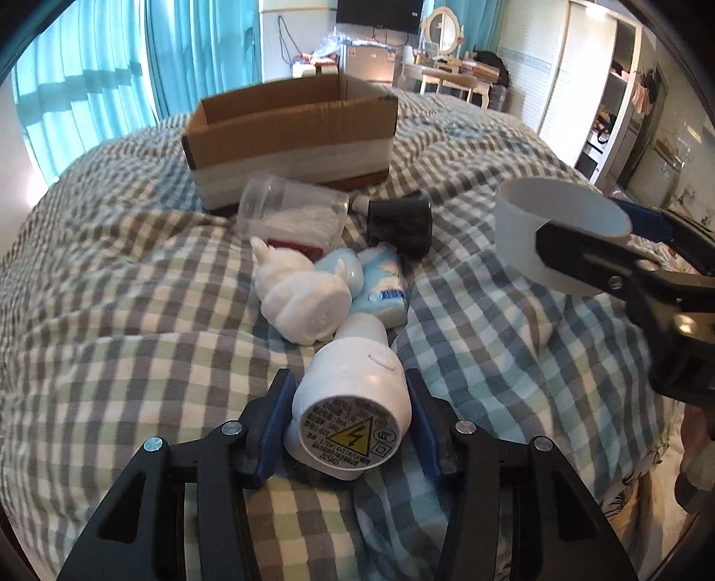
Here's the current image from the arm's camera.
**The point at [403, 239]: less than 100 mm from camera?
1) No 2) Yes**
1

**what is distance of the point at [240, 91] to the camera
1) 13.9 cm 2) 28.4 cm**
2

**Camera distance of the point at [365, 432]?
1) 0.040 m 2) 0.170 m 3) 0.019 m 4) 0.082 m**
4

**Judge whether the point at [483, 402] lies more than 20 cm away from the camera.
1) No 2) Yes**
1

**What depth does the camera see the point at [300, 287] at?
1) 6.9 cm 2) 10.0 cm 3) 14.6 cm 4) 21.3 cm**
3

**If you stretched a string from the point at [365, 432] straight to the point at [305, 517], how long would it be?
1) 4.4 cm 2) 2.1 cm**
1

